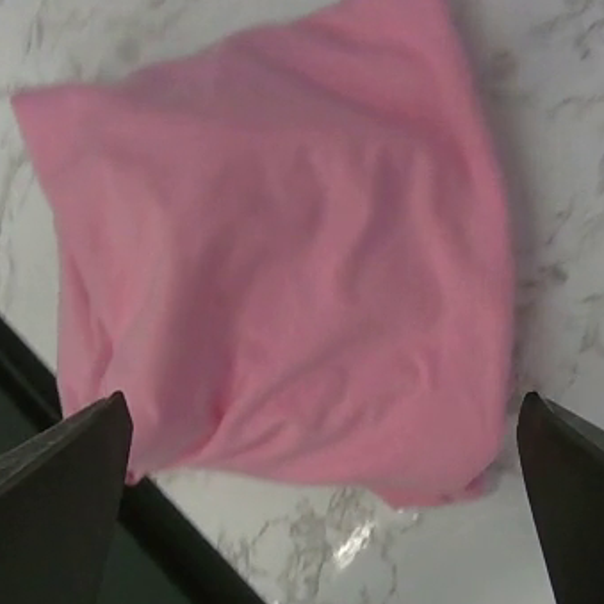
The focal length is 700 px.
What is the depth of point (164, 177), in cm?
28.1
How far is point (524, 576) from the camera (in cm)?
33.1
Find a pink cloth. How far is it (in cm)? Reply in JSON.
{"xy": [280, 209], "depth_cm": 28.6}
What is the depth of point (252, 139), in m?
0.28
